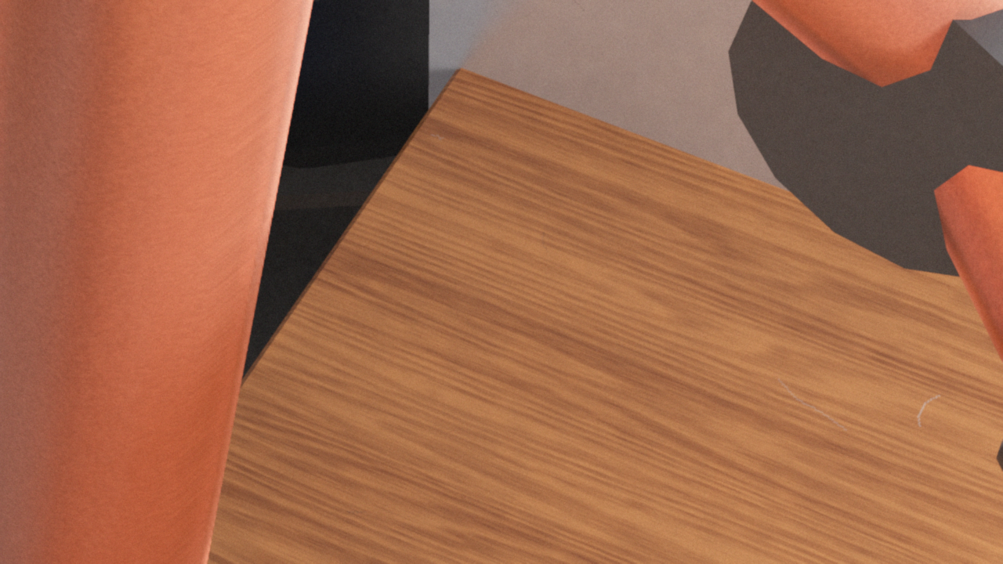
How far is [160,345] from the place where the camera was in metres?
0.51

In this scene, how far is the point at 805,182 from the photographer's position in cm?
52.7

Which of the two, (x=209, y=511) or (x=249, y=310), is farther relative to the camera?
(x=209, y=511)

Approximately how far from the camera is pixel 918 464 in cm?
87.4

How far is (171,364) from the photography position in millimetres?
515

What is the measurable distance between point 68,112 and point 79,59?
1.5cm

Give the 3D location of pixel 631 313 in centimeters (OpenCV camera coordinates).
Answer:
(4.0, 1.0, 90.7)

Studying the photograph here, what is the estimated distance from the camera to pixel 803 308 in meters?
0.91

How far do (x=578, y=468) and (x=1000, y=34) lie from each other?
406 millimetres

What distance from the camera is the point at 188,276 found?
0.49 meters

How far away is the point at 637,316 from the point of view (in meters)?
0.91

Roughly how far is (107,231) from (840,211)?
134 mm

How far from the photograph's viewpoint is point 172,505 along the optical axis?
0.56m

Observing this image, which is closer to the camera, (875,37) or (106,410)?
(875,37)

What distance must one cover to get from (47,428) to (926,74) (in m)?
0.17

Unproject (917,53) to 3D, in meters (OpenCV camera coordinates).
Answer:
(0.068, -0.037, 0.483)

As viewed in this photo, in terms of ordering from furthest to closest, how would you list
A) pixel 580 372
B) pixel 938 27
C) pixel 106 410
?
pixel 580 372 > pixel 106 410 > pixel 938 27

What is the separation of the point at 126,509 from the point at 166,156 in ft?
0.38

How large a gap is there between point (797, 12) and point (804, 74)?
0.04 m

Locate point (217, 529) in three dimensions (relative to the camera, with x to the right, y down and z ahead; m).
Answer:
(-0.082, 0.072, 0.854)

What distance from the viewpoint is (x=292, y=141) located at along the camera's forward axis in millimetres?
1855

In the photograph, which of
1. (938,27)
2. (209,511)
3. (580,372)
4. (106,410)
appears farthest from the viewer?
(580,372)

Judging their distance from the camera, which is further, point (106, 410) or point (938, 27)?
point (106, 410)
